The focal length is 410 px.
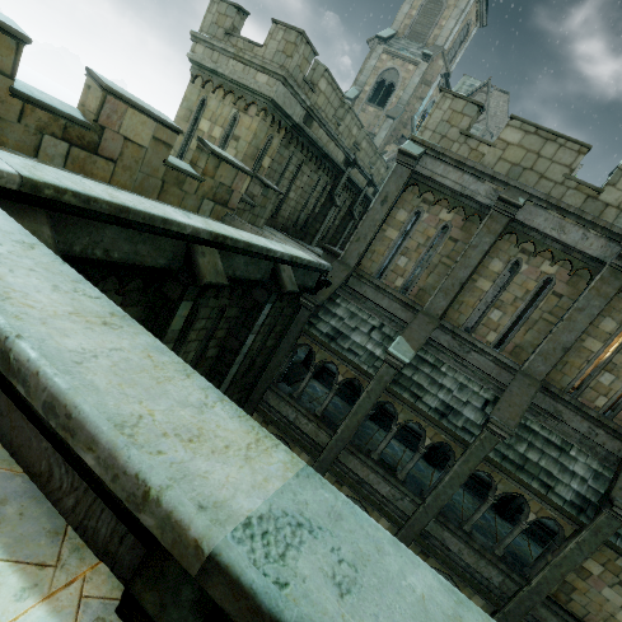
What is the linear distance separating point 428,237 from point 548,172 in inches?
133

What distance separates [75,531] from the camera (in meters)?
1.62

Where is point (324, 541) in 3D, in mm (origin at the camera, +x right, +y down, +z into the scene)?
(53, 912, 1540)

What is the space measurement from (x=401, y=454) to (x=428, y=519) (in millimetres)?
4890

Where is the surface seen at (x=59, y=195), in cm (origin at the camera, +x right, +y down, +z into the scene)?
(-273, -124, 430)

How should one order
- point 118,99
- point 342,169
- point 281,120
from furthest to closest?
1. point 342,169
2. point 281,120
3. point 118,99

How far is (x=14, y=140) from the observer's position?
7158mm

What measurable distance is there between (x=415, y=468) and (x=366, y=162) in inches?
620

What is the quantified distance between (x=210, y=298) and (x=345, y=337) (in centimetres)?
564

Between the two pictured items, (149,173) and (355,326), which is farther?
(355,326)

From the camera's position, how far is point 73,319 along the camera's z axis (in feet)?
6.60

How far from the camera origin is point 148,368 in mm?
1982

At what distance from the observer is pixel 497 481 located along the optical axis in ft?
37.6

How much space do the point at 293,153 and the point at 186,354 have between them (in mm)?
10950

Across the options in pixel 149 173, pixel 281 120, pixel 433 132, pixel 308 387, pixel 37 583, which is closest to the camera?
pixel 37 583

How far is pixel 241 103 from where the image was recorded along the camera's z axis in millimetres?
14575

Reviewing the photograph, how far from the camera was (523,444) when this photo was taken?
11.5 m

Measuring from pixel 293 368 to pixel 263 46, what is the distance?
12.0 meters

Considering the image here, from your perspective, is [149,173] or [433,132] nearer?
[149,173]

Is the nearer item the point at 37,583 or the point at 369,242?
the point at 37,583

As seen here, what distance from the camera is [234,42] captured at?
47.1ft

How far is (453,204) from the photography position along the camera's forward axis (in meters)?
13.0

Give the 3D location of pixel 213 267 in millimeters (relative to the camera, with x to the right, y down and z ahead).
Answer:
(-1709, -722, 6984)
